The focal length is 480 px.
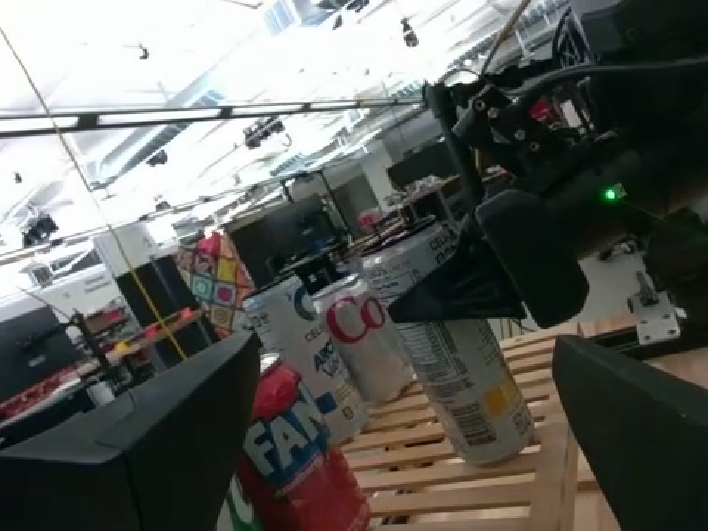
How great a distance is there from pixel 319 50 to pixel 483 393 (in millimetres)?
5181

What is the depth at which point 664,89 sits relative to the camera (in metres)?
0.224

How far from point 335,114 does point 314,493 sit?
532.6 cm

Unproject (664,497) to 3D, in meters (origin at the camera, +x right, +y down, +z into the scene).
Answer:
(0.048, 0.036, 0.072)

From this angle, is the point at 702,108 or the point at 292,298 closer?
the point at 702,108

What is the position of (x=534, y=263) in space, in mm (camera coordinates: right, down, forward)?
(77, -1, 202)

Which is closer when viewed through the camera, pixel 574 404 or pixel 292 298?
pixel 574 404

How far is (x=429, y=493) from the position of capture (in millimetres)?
300

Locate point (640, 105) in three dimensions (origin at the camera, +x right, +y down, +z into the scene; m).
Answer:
(0.142, -0.079, 0.233)

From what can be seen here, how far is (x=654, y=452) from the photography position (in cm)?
7.4

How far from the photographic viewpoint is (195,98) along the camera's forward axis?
4717mm

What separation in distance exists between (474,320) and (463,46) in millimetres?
5414

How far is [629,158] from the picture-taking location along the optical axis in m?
0.241

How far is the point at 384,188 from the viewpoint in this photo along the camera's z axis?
537.5cm

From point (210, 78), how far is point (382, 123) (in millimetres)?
1858

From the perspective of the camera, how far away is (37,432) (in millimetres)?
2886

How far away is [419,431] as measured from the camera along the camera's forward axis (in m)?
0.382

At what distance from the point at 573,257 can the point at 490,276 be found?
0.179ft

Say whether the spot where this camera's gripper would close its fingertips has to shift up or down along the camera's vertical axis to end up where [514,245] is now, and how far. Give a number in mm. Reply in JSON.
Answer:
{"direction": "up", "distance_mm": 29}

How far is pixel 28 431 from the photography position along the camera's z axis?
2.840 metres

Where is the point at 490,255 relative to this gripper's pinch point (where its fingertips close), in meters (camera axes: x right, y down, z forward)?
(0.058, -0.025, 0.137)

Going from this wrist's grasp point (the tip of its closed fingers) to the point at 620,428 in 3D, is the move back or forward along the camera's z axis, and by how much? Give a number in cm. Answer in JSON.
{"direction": "back", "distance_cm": 2.7}

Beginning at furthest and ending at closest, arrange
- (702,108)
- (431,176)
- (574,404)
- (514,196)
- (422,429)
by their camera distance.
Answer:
(431,176) → (422,429) → (702,108) → (514,196) → (574,404)

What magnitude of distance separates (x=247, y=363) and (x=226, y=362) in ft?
0.033

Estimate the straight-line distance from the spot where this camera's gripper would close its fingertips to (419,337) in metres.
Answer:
0.171

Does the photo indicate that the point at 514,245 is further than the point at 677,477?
Yes

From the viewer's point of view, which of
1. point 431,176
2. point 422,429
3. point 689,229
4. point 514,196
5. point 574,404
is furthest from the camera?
point 431,176
